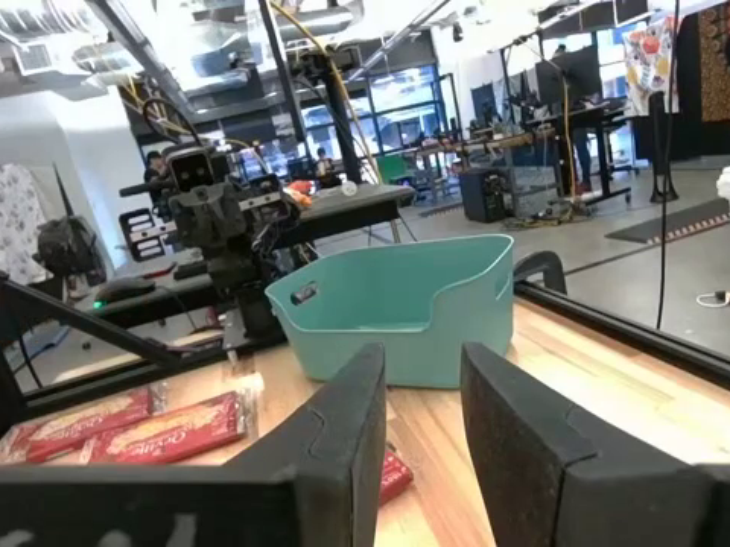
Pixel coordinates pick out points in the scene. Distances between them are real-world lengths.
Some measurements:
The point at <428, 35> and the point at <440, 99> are 67.9 centimetres apart.
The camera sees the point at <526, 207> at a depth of 470.8 centimetres.
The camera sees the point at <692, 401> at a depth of 39.1 centimetres.
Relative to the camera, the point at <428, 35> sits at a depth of 522.7 centimetres.
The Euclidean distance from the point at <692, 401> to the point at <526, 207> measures 456.9 centimetres.
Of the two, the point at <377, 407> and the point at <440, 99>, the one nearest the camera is the point at <377, 407>.
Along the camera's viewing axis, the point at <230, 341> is 74.3 centimetres out.
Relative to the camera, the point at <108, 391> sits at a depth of 71.0 centimetres.
